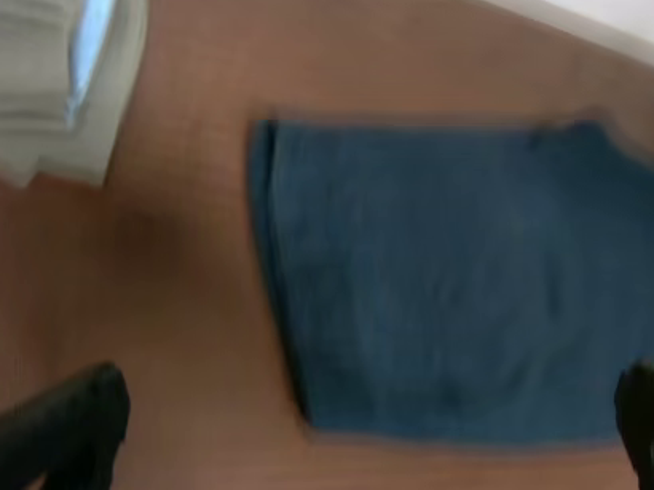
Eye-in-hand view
How far in the gripper's pointing direction does the navy fabric @ [485, 257] lie beyond the fingertips?
Answer: 10.5 inches
Lateral offset, tool tip to the navy fabric @ [485, 257]?
Answer: right by 3.4 inches
